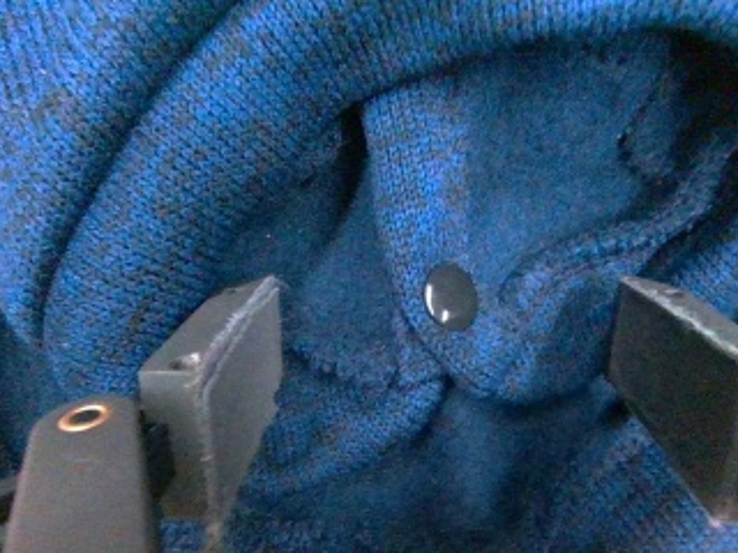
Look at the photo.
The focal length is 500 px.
Prompt: If the photo were flipped upside down, which of the dark snap button located at x=450, y=298 or the blue knit located at x=559, y=148 would end up nearer the top edge?
A: the blue knit
B: the dark snap button
Response: B: the dark snap button

Prompt: If the image were displayed upside down on a monitor, which of the dark snap button located at x=450, y=298 or the blue knit located at x=559, y=148 would a viewer see further up the screen?
A: the dark snap button
B: the blue knit
Response: A: the dark snap button

